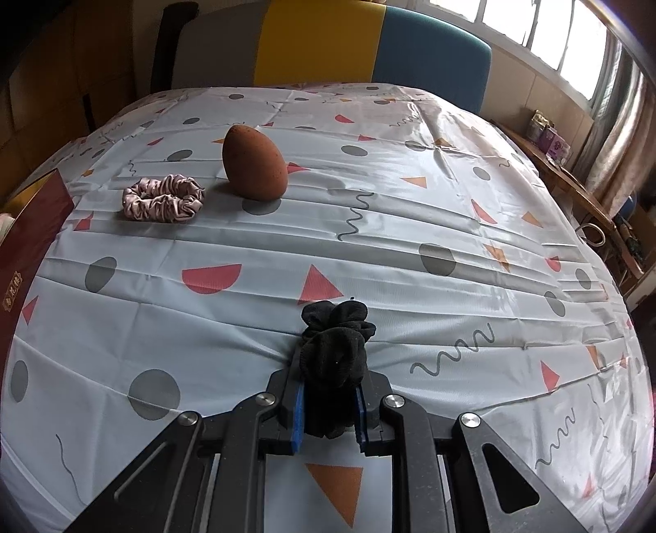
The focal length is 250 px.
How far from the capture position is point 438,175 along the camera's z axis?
0.814 feet

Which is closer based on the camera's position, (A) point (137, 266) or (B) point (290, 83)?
(A) point (137, 266)

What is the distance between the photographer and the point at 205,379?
10.4cm

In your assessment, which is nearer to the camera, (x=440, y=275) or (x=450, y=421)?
(x=450, y=421)

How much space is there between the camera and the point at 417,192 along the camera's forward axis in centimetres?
21.9

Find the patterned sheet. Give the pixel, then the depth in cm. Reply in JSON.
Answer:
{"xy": [410, 230], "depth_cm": 18.4}

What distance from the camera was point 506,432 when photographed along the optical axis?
10.0 cm

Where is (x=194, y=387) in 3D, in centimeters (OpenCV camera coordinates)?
(-6.2, 4.7, 10.0)

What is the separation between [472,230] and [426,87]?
0.675 metres

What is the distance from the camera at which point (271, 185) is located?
0.178 meters

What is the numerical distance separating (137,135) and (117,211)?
250 mm

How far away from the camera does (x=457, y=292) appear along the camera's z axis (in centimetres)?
15.4

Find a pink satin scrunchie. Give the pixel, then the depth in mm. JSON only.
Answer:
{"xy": [164, 199], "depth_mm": 150}

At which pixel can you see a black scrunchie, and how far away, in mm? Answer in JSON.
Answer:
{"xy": [334, 361], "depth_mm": 86}

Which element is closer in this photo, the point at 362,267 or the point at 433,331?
the point at 433,331

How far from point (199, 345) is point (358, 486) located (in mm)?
101

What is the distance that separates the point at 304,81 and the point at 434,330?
0.815 meters

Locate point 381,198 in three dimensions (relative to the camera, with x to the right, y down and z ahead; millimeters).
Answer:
(47, -75, 203)

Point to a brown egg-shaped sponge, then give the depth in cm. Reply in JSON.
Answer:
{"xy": [254, 164], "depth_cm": 16.5}

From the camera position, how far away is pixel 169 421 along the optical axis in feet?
0.288

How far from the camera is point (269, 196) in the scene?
0.596 feet
